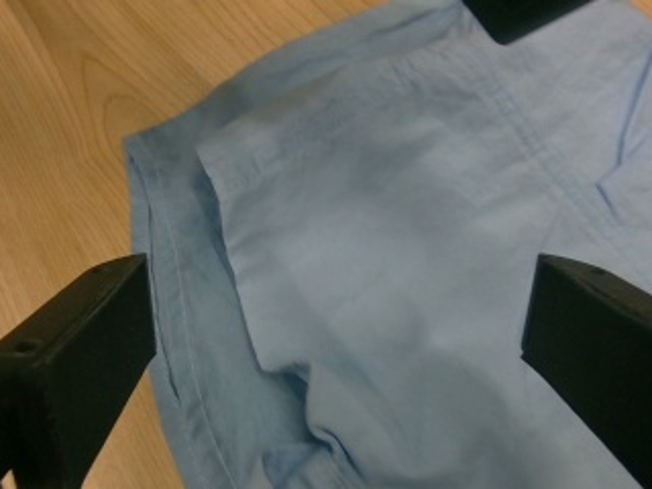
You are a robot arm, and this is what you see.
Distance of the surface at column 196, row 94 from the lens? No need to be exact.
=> About 18 centimetres from the camera.
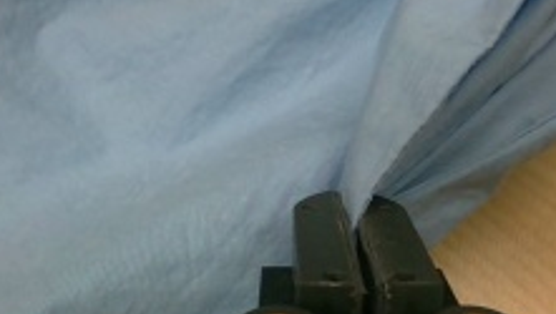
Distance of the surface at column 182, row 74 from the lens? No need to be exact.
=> About 18 centimetres from the camera.
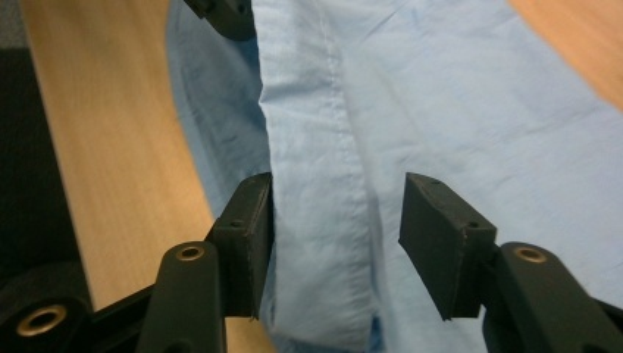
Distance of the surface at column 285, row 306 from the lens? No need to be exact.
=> About 9 centimetres from the camera.
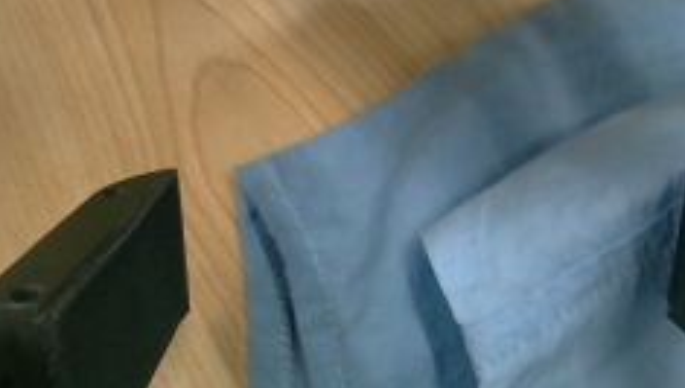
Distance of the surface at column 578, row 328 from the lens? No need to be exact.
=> About 9 centimetres from the camera.
